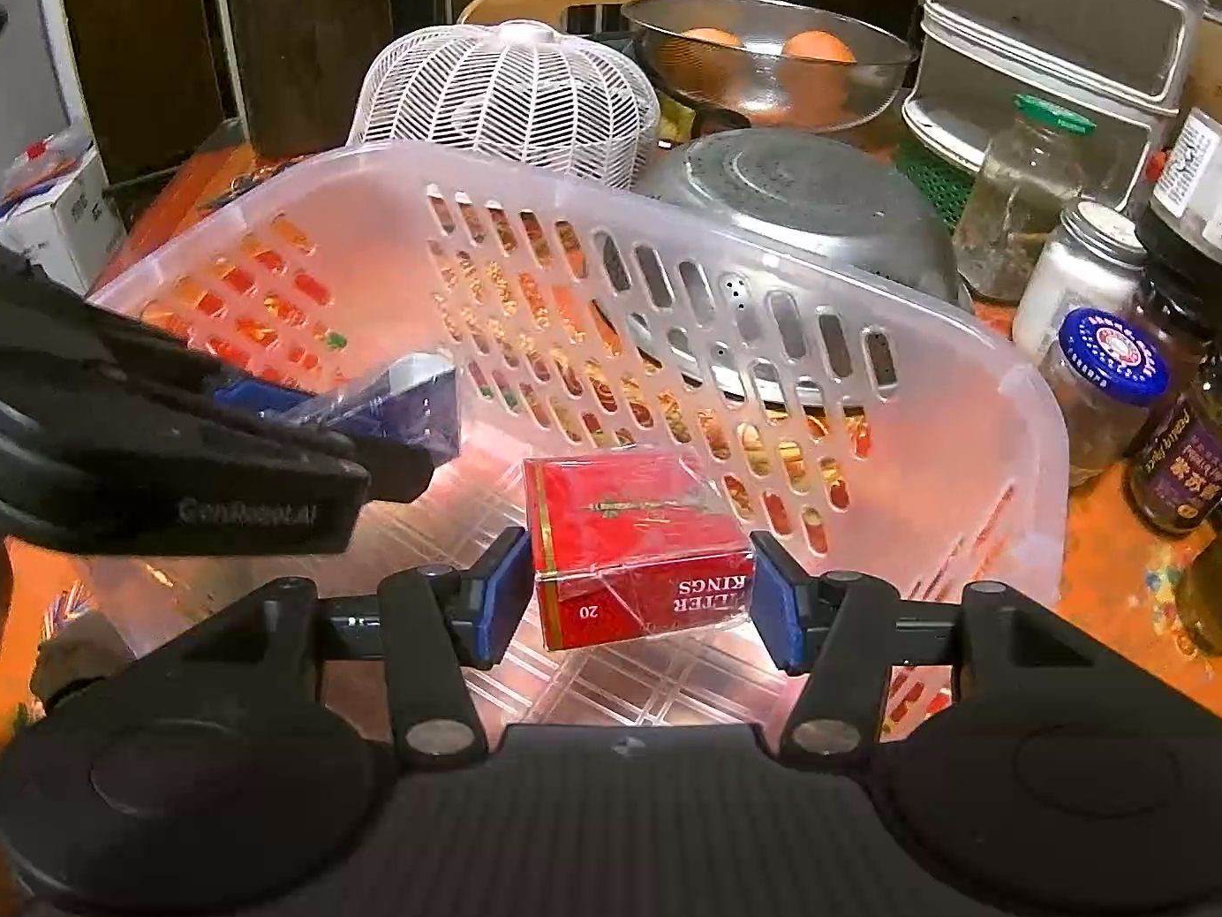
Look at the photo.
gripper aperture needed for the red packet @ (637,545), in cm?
I'd estimate 4.2cm.
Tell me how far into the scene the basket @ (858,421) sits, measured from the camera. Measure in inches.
Estimated at 8.3in.
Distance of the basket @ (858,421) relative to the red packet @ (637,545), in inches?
Just about 4.4in.
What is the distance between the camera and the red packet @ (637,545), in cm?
It's roughly 12.8cm from the lens.
